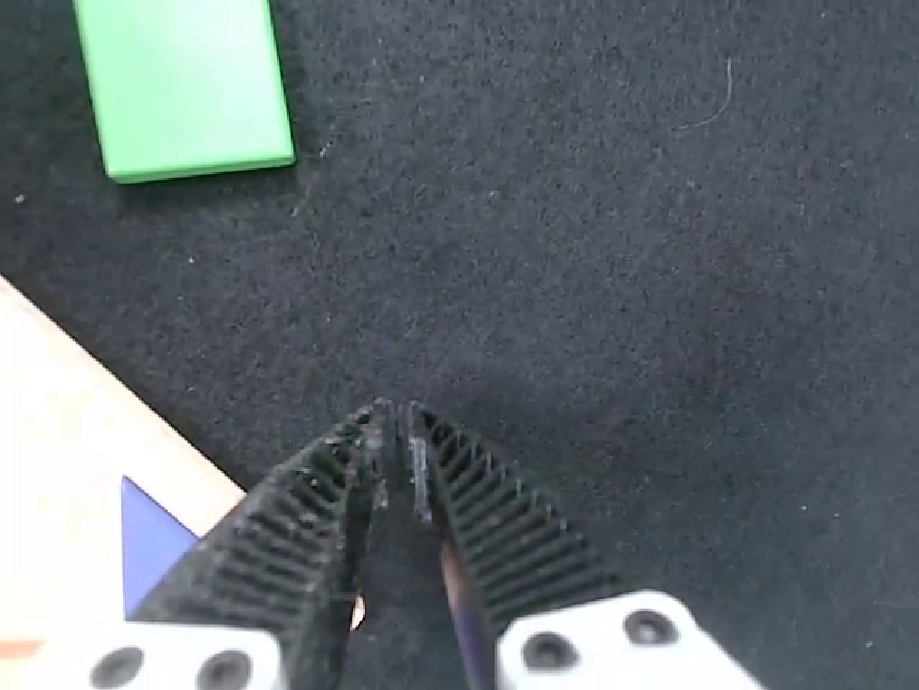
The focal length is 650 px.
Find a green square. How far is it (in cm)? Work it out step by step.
Position in the image: (184, 86)
Opposite edges: (89, 93), (281, 72)
Span in pixels = √((281 − 89)² + (93 − 72)²) = 193 px
True span ≈ 3.6 cm
Depth = focal length × true span ÷ span in pixels = 650 × 3.6 ÷ 193 = 12.1 cm
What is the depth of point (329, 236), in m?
0.14
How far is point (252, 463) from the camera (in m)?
0.14
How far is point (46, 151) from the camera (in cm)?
13.1
